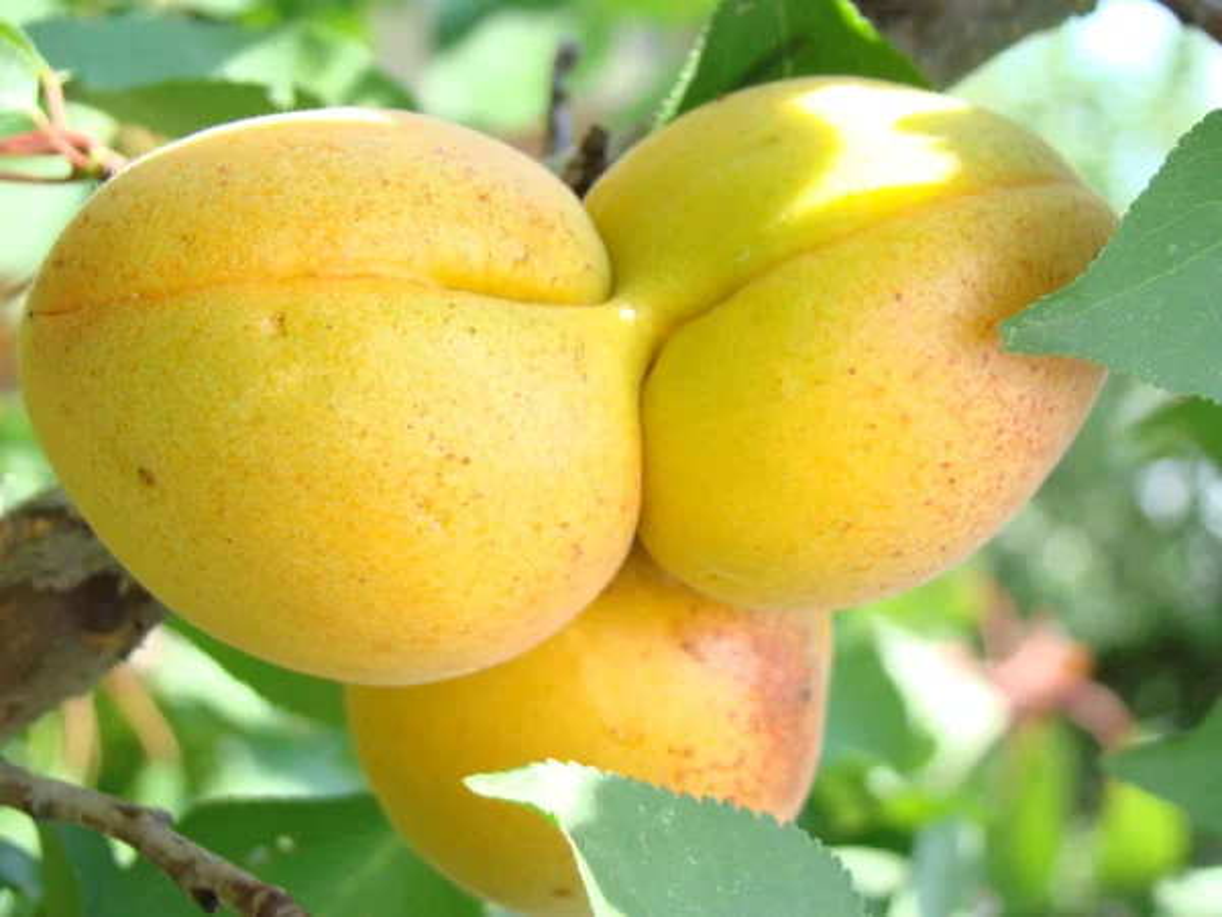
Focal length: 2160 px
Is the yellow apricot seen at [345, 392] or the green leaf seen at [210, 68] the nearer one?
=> The yellow apricot.
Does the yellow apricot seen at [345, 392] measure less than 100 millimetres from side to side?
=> Yes.
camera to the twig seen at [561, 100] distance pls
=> 222 millimetres.
